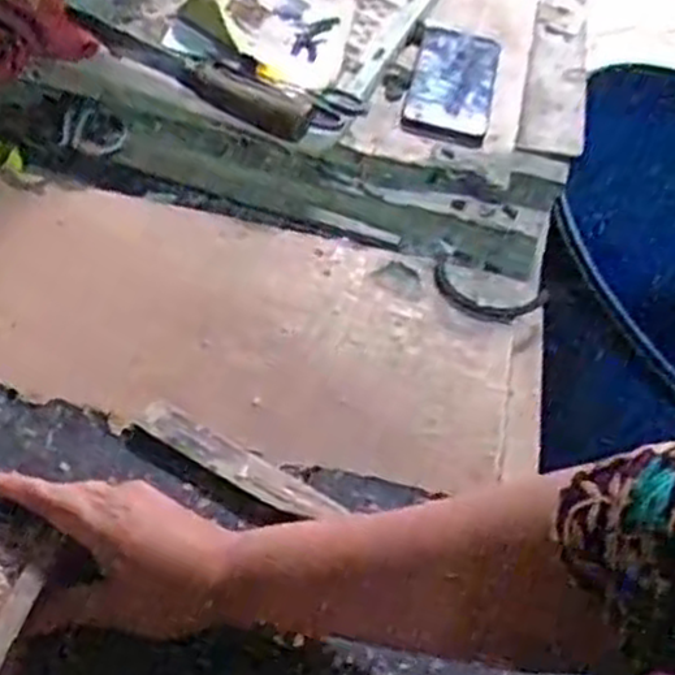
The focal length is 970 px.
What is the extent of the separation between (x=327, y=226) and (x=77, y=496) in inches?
15.14

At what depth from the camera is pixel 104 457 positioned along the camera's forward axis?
580 millimetres

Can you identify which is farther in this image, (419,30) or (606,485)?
(419,30)

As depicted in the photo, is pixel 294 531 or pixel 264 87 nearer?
pixel 294 531

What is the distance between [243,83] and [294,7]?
0.508ft

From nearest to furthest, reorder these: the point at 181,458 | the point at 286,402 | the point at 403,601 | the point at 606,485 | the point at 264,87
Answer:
the point at 606,485, the point at 403,601, the point at 181,458, the point at 286,402, the point at 264,87

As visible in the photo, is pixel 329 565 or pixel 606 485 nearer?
pixel 606 485

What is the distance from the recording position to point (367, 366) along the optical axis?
0.69 m

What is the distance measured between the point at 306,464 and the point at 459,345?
171 mm

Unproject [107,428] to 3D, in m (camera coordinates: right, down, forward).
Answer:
(-0.142, 0.056, 0.593)

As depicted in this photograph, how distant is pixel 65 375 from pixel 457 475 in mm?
259

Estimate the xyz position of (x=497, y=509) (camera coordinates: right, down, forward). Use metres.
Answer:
(0.073, 0.079, 0.449)

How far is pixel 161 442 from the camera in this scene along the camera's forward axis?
58.6 cm

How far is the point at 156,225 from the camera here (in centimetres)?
73.6

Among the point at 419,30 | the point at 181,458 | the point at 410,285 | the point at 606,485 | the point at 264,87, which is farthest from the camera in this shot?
the point at 419,30

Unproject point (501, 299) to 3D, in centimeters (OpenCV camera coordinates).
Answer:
(12.5, -2.9, 74.9)

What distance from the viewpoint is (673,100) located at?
1165 mm

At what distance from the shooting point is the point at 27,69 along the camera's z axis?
0.82 m

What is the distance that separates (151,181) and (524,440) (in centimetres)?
38.5

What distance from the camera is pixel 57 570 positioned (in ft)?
1.61

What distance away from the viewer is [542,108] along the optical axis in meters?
0.92

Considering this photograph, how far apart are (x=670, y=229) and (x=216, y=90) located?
0.69 m

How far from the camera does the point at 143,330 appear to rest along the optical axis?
26.01 inches
